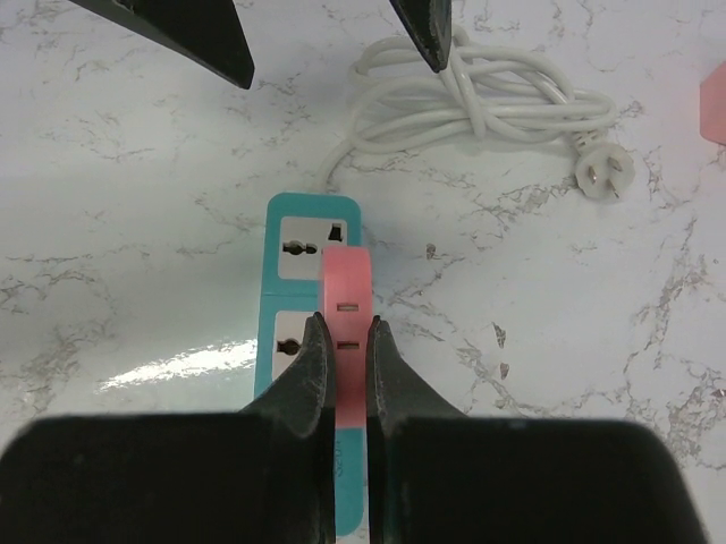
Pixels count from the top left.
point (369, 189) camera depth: 10.8 in
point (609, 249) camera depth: 11.2 in
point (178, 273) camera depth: 9.4 in
